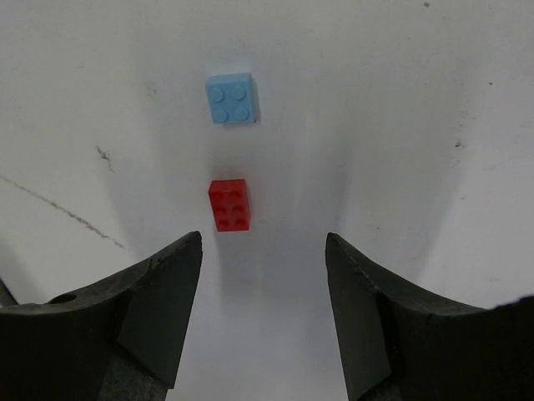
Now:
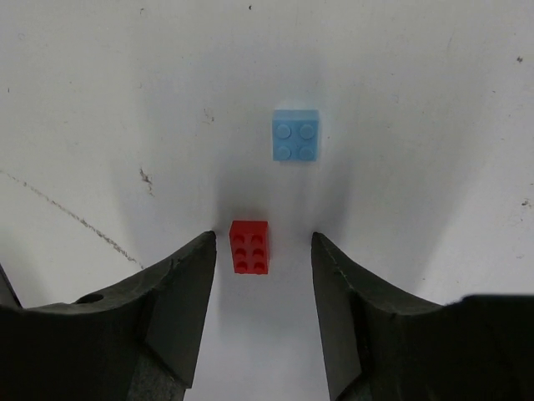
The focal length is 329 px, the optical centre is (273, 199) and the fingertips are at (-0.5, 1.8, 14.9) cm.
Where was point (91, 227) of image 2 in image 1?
[61, 208]
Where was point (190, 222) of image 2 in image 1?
[154, 193]
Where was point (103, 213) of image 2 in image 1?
[70, 194]
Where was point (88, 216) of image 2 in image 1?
[58, 198]
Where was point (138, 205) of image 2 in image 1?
[102, 182]
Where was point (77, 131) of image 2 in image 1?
[31, 116]
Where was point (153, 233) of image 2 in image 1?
[121, 208]
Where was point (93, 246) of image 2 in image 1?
[66, 227]
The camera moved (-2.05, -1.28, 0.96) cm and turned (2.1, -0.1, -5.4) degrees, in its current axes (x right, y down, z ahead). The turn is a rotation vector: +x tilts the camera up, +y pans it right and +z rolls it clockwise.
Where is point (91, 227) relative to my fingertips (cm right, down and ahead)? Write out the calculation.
Match in image 1: (61, 208)
Lens distortion: small
With the camera's turn undone = (61, 208) rotated by (-2.1, 0.1, 5.4) degrees = (61, 200)
Disparity in x = 61 − 91 = -30 px
Pixels from centre = 61 − 273 = -212 px
Depth = (focal length × move right − pixels from centre × move ahead) ÷ disparity = (329 × (-2.05) − (-212) × 0.96) ÷ (-30) = (-674.45 − (-203.52)) ÷ (-30) = -470.93 ÷ (-30) = 15.7 cm
Right of the camera = (x − centre x) × depth ÷ focal length = (91 − 273) × 15.7 ÷ 329 = -8.7 cm
Down from the camera = (y − centre y) × depth ÷ focal length = (227 − 199) × 15.7 ÷ 329 = 1.3 cm
Offset = (right, down, depth) − fingertips = (-8.7, 1.3, 15.7) − (-0.5, 1.8, 14.9) = (-8.2, -0.5, 0.8) cm
If I closed now, would that point be between the fingertips? no
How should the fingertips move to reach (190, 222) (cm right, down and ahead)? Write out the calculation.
Match in image 1: (154, 193)
Lens distortion: small
With the camera's turn undone = (154, 193) rotated by (-2.1, 0.1, 5.4) degrees = (155, 194)
Disparity in x = 155 − 190 = -35 px
Pixels from centre = 155 − 273 = -118 px
Depth = (focal length × move right − pixels from centre × move ahead) ÷ disparity = (329 × (-2.05) − (-118) × 0.96) ÷ (-35) = (-674.45 − (-113.28)) ÷ (-35) = -561.17 ÷ (-35) = 16.0 cm
Right of the camera = (x − centre x) × depth ÷ focal length = (190 − 273) × 16.0 ÷ 329 = -4.0 cm
Down from the camera = (y − centre y) × depth ÷ focal length = (222 − 199) × 16.0 ÷ 329 = 1.1 cm
Offset = (right, down, depth) − fingertips = (-4.0, 1.1, 16.0) − (-0.5, 1.8, 14.9) = (-3.5, -0.7, 1.1) cm
If I closed now, would that point be between the fingertips? maybe
